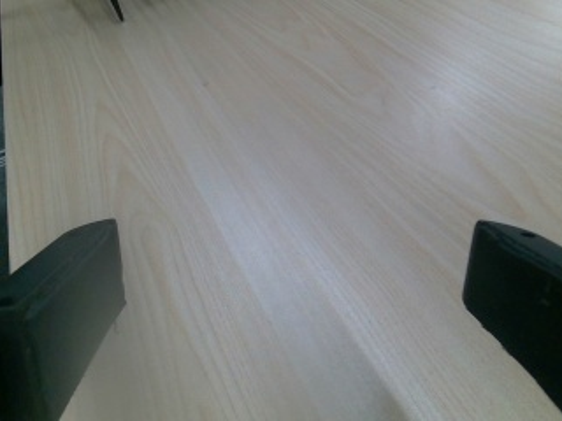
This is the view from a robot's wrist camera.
In three-dimensional space, how far apart are pixel 524,330 and pixel 322,64? -> 25.0 centimetres
What distance separates pixel 531,83 from the camera? -> 25.6 centimetres
Measured from the camera, is pixel 322,64 farther than pixel 524,330? (yes/no) -> yes
